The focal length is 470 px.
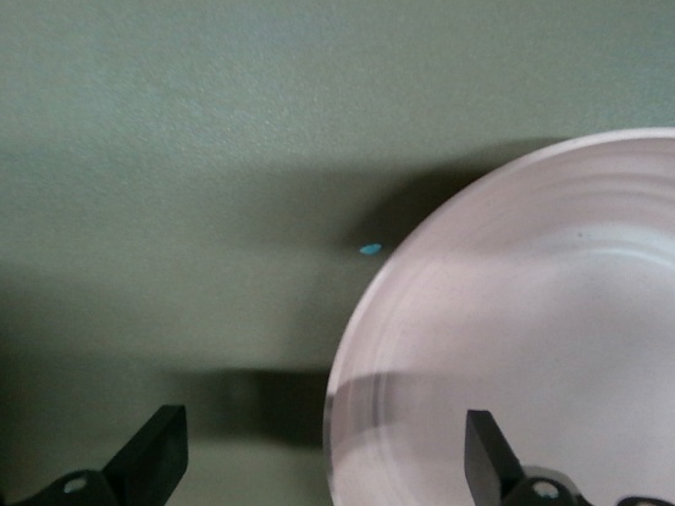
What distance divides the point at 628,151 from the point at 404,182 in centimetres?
7.3

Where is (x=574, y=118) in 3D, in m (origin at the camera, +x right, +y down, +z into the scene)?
(0.082, -0.046, 0.159)

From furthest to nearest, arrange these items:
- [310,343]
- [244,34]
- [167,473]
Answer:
[310,343] > [244,34] > [167,473]

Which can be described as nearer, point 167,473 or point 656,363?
point 167,473

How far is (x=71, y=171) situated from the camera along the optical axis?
0.169 meters

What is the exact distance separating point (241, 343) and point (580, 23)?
0.163 metres

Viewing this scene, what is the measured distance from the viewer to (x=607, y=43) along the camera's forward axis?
154 millimetres

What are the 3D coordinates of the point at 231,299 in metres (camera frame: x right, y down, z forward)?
(-0.039, 0.017, 0.176)

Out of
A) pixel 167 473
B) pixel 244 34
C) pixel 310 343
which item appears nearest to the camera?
pixel 167 473

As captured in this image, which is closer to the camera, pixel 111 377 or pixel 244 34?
pixel 244 34

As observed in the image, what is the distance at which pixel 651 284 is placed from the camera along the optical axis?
0.166m

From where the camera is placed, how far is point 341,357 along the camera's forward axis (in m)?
0.155

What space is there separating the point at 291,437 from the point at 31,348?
0.344ft

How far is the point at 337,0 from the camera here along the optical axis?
0.510 ft

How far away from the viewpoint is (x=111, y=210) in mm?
172

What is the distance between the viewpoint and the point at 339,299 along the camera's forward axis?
175 mm

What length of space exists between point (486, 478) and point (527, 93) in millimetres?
122

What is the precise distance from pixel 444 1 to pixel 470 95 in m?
0.031

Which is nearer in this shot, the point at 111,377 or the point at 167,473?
the point at 167,473

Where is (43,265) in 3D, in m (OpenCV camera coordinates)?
(-0.108, 0.005, 0.176)

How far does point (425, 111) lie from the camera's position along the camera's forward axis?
0.161 meters

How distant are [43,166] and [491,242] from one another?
0.160 meters

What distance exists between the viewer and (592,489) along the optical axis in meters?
0.183
